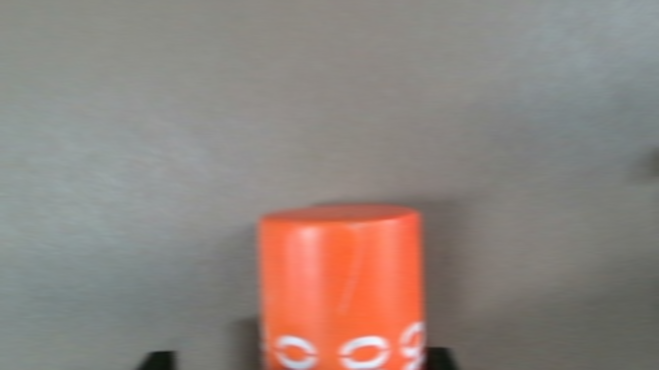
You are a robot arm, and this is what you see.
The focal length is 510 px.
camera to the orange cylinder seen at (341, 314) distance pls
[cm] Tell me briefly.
12.6 centimeters.

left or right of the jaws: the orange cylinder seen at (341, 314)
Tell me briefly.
Easy: right.

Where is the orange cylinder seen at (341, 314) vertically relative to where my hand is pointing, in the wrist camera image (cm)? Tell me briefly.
Go 3.1 centimeters up.

